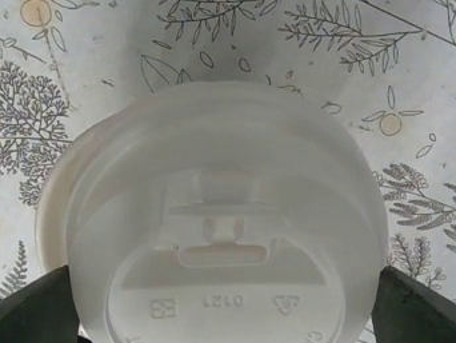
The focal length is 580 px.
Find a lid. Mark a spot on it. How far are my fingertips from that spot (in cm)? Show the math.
Where the fingertips would meet: pixel (224, 280), depth ≈ 14.9 cm
Lid: pixel (212, 219), depth ≈ 13.0 cm
Ahead = object depth − fingertip depth = 13.0 − 14.9 = -1.9 cm
Right of the fingertips ≈ -0.3 cm
Down from the fingertips ≈ -1.6 cm
Total distance = √(ahead² + right² + down²) = √((-1.9)² + (-0.3)² + (-1.6)²) = 2.5 cm
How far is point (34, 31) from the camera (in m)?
0.235
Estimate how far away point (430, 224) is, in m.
0.256
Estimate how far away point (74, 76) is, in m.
0.241
